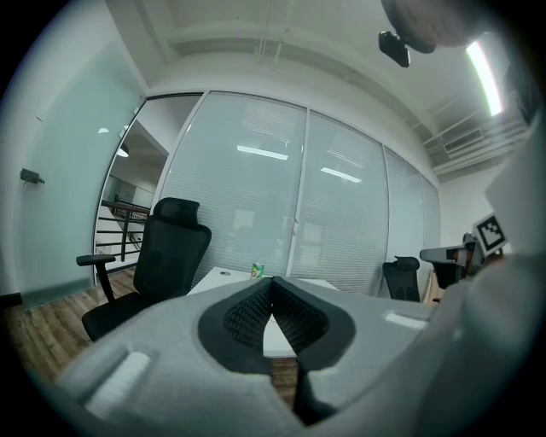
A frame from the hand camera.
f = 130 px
Depth reading at the can near (x=257, y=270) in m? Approximately 0.667 meters.
Which sits in front relative to the camera, the spot at pixel (x=206, y=120) or the spot at pixel (x=384, y=254)? Going with the spot at pixel (x=206, y=120).
Based on this photo, what's the distance between the spot at pixel (x=383, y=224) and the can near (x=257, y=270) in m? Just about 1.357 meters.
